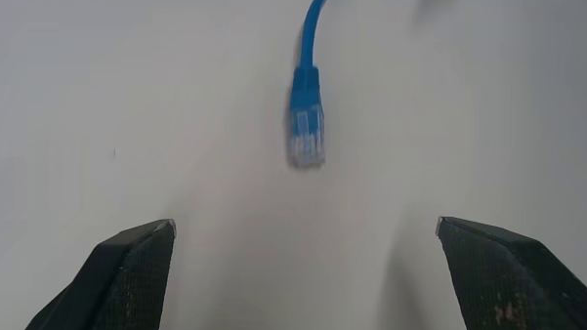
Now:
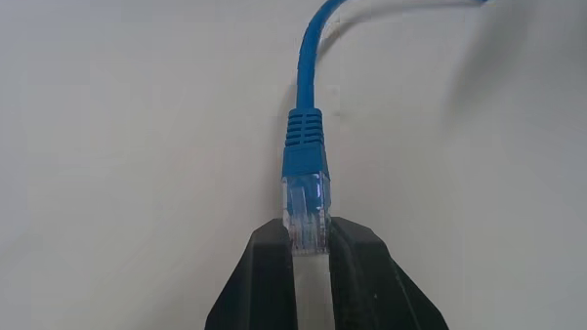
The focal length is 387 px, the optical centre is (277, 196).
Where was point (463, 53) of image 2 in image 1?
out of view
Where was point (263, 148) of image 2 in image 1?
[225, 14]
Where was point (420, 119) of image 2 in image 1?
out of view
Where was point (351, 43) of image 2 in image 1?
out of view
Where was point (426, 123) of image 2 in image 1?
out of view
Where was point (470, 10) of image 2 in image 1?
out of view
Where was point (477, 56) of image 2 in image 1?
out of view
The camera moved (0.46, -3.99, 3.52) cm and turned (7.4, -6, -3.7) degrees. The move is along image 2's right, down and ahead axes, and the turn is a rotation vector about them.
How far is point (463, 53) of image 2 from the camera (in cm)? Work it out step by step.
Match in image 1: out of view, so can't triangulate
Estimated depth ≈ 18.3 cm
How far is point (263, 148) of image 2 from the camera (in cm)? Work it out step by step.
Match in image 1: (225, 14)
Lens distortion: small
Without the rotation = (225, 14) rotated by (-7.4, 6, 3.7) degrees = (277, 71)
Shift in y = 71 − 148 = -77 px
Pixels from centre = 71 − 196 = -125 px
Depth = (focal length × move down − pixels from centre × move ahead) / shift = (387 × (-3.99) − (-125) × 3.52) / (-77) = (-1544.13 − (-440)) / (-77) = -1104.13 / (-77) = 14.3 cm
